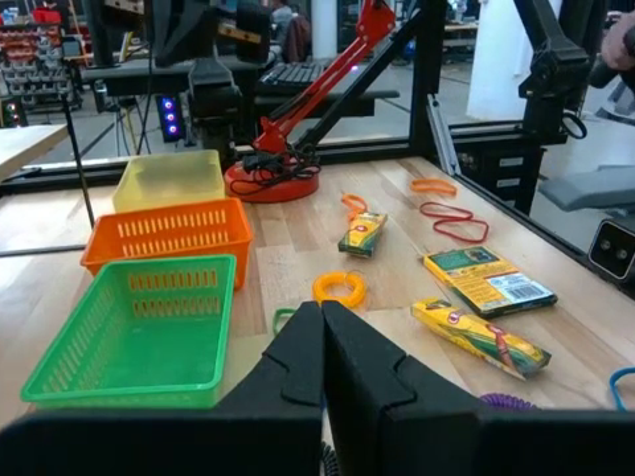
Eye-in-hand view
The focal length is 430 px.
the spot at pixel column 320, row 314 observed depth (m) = 0.097
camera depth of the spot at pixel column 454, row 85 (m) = 4.396
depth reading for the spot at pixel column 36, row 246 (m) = 0.504
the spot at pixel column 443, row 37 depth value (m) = 0.710
